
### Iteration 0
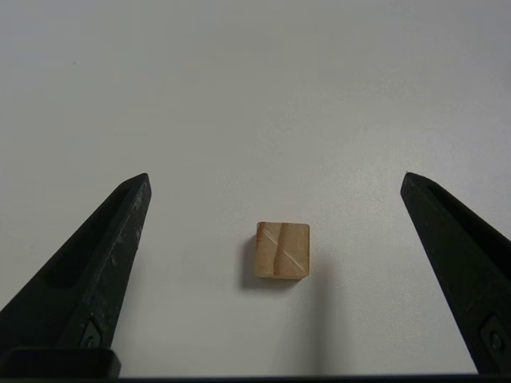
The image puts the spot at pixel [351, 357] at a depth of 17 centimeters.
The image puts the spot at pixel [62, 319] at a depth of 7 centimeters.

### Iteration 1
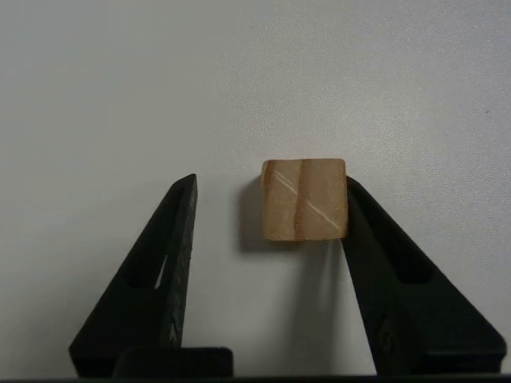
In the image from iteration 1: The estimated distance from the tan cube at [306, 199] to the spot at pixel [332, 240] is 3 centimeters.
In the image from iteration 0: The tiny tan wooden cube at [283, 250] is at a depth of 16 centimeters.
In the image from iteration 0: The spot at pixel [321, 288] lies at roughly 18 centimeters from the camera.
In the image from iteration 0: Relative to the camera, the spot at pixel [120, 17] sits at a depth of 24 centimeters.
